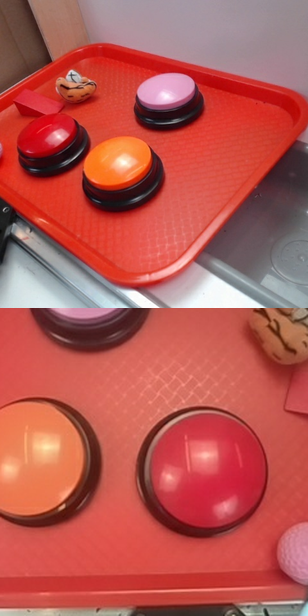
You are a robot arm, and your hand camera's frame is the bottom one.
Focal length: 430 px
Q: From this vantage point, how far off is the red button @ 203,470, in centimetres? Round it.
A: ~27 cm
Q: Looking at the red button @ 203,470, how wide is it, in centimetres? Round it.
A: ~8 cm
